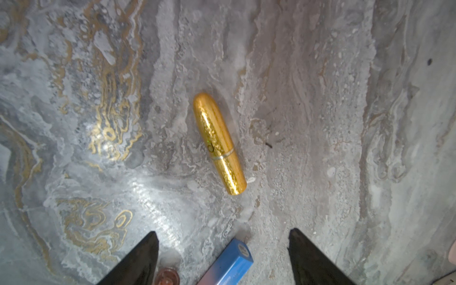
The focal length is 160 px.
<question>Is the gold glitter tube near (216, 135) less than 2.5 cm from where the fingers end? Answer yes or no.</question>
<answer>No</answer>
